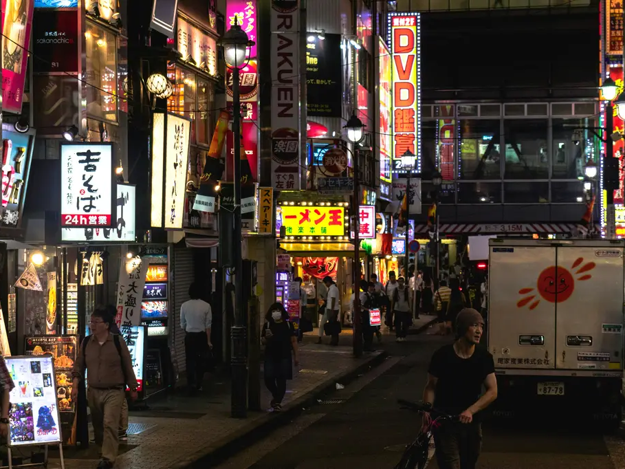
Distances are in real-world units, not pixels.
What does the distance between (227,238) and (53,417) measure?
5.43 metres

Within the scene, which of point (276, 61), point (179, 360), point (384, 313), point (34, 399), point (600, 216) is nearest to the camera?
point (34, 399)

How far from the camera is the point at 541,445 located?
544 inches

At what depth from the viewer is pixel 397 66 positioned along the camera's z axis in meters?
45.4

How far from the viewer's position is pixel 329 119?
36694 mm

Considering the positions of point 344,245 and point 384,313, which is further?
point 384,313

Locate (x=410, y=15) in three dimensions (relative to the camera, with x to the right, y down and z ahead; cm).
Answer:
(444, -996, 4507)

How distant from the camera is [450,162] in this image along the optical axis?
65262mm

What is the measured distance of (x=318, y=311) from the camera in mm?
36784

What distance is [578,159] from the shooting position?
64014mm

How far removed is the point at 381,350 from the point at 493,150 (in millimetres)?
37444

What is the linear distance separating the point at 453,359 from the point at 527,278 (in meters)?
7.22

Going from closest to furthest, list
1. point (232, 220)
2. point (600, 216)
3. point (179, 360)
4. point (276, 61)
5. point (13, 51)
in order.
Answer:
point (13, 51) → point (232, 220) → point (179, 360) → point (276, 61) → point (600, 216)

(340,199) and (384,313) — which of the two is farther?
(384,313)

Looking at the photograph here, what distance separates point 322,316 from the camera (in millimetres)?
33160

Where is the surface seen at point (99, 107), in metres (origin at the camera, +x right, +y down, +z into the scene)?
(-3.83, -2.28, 17.77)

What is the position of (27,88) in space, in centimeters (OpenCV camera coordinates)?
(-443, -228, 1539)

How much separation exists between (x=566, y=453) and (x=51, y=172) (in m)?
8.76

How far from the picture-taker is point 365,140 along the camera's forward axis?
4046cm

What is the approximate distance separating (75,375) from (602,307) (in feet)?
26.3

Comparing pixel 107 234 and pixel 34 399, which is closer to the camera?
pixel 34 399

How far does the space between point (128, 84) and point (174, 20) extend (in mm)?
1892

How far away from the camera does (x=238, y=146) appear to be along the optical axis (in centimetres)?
1608
